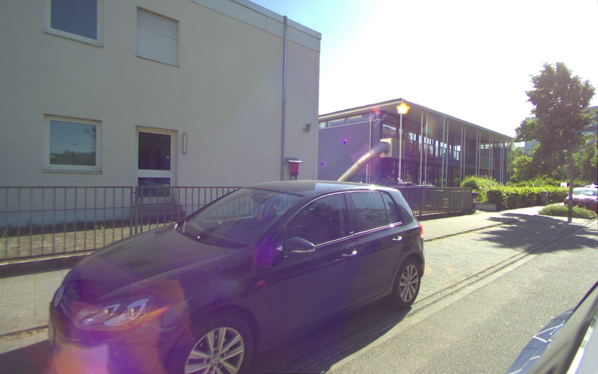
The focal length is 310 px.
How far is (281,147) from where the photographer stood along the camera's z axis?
13550mm

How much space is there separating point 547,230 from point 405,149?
1386cm

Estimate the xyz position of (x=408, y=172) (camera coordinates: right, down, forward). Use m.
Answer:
(11.06, -1.00, 30.02)

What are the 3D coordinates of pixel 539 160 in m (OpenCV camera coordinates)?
(13.67, -1.20, 17.28)

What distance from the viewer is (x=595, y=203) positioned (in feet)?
57.8

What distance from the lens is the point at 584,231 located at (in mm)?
10530

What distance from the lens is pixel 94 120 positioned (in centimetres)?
918

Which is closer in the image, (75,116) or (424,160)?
(75,116)

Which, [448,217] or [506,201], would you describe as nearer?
[448,217]

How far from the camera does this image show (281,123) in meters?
13.5

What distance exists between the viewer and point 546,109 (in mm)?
16332

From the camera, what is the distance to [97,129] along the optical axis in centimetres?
926

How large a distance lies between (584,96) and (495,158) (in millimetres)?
22968

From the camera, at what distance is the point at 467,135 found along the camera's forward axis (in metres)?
36.1

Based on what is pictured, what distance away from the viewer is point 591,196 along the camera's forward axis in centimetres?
1791

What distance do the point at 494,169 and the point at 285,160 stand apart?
1440 inches

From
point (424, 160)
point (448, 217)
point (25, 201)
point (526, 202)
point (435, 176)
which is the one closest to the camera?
point (25, 201)

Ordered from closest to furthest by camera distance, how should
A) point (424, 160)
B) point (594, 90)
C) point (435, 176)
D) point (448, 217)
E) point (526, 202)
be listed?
point (448, 217) → point (594, 90) → point (526, 202) → point (424, 160) → point (435, 176)

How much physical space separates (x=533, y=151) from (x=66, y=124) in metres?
22.4

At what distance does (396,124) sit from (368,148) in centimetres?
470

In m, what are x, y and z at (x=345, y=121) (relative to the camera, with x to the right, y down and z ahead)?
(4.28, -5.05, 26.18)

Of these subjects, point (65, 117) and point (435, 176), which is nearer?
point (65, 117)

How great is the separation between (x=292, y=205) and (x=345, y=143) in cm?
2383
